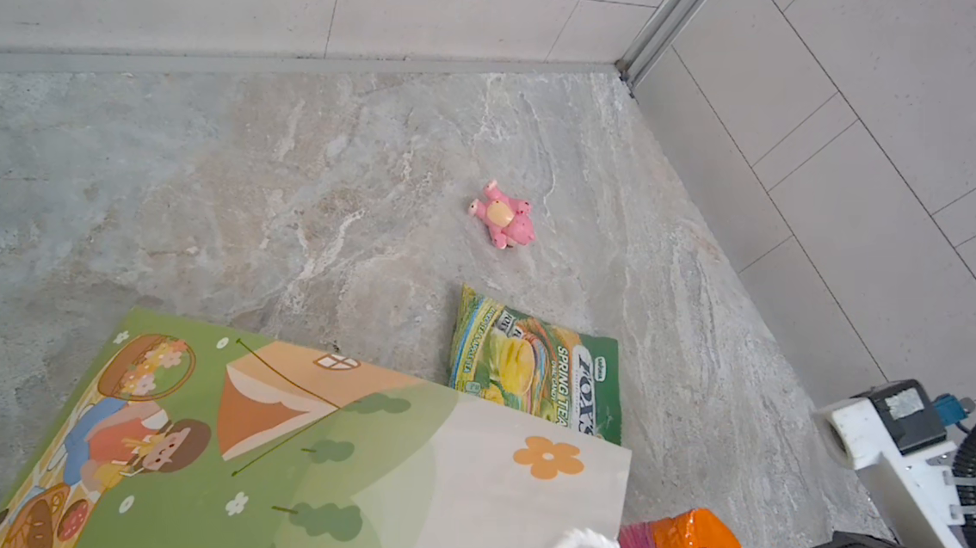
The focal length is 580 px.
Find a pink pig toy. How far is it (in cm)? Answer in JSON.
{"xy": [503, 213], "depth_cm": 55.5}
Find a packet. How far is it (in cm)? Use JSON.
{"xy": [537, 367], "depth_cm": 49.3}
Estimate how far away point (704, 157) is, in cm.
77.9
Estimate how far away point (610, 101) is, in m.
0.741
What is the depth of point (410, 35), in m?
0.618
